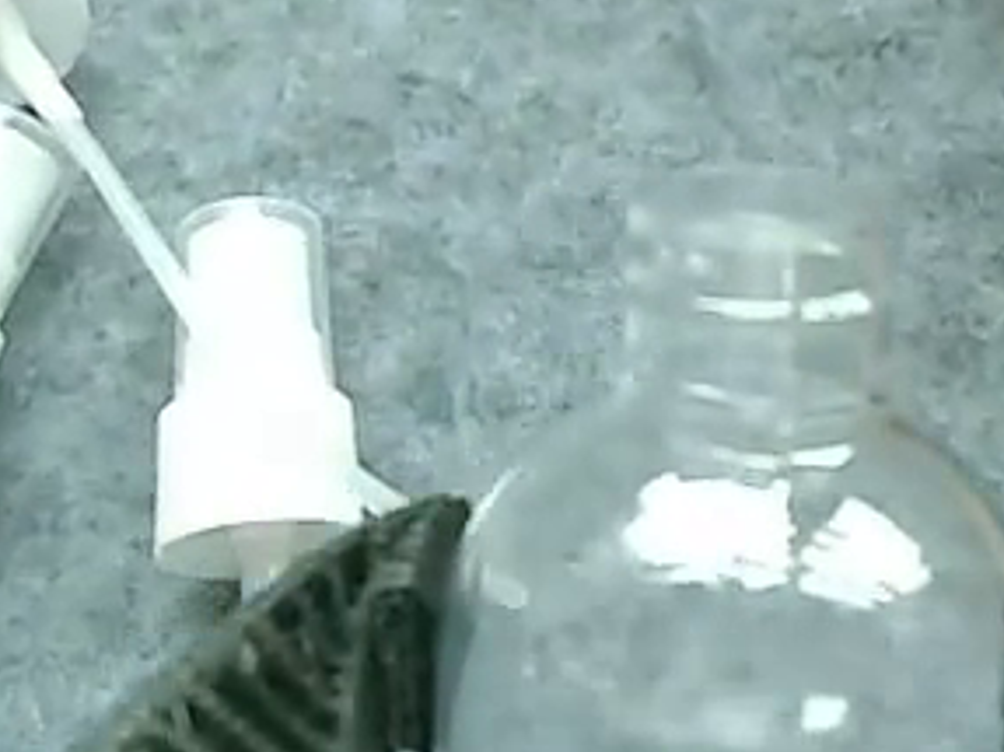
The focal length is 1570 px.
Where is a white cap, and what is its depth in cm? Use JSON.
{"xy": [260, 424], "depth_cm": 17.4}
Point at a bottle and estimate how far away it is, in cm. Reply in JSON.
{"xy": [739, 704], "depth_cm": 10.7}
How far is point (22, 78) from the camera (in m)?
0.198
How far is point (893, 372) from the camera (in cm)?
19.8
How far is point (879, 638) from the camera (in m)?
0.108
